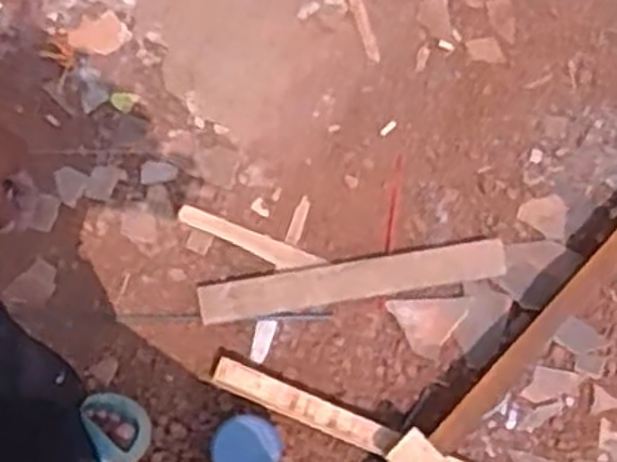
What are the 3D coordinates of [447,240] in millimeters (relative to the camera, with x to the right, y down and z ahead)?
(215, 16, 1438)

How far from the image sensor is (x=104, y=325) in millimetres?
1409

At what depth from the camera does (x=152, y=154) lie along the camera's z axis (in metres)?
1.493

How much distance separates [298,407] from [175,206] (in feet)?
1.253

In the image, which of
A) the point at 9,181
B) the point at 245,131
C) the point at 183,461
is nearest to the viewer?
the point at 9,181

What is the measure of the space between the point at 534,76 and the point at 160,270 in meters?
0.681

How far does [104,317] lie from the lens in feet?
4.634

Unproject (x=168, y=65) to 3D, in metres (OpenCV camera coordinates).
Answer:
(-0.229, -0.269, 1.533)

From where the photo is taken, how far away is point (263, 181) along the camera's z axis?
1.478m

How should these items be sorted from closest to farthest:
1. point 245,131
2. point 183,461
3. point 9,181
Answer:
1. point 9,181
2. point 183,461
3. point 245,131

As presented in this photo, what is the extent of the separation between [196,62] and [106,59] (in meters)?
0.147

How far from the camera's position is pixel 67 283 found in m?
1.429

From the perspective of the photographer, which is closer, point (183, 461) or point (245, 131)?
point (183, 461)

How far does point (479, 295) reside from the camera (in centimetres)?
142.1

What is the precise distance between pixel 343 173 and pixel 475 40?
319mm

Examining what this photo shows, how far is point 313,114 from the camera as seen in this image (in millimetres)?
1506

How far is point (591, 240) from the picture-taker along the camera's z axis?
4.741 ft

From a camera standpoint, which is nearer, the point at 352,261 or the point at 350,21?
the point at 352,261

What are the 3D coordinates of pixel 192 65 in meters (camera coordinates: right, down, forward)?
(-0.191, -0.269, 1.533)

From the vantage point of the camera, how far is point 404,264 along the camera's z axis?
1.415 metres

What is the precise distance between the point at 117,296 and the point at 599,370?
2.455ft

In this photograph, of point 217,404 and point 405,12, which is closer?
point 217,404

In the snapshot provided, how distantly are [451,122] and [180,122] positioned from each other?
17.24 inches
